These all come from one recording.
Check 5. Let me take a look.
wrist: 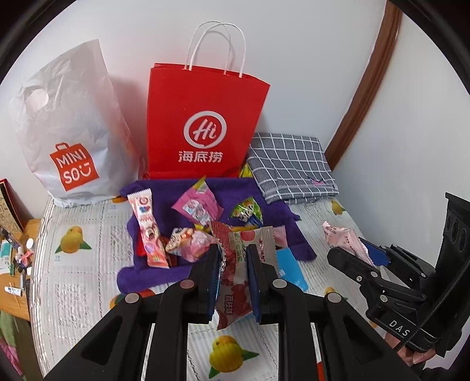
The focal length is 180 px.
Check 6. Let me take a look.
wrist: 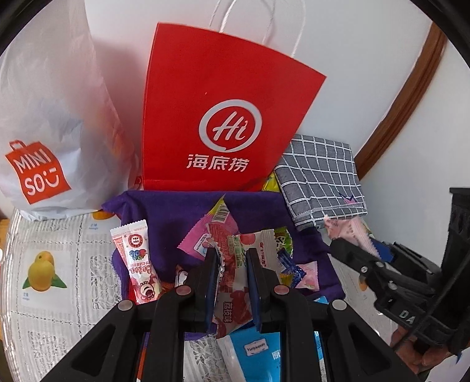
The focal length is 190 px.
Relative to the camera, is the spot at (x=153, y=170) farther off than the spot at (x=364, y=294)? Nope
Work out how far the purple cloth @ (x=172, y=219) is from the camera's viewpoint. 28.9 centimetres
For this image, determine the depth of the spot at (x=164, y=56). 14.5 centimetres
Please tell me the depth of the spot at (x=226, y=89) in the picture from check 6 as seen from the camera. 19.7 centimetres
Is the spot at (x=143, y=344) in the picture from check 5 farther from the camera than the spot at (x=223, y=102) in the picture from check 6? Nope
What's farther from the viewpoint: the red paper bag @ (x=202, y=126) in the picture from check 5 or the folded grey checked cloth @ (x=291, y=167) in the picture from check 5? The folded grey checked cloth
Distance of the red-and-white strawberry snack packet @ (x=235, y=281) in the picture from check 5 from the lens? 11.6 centimetres
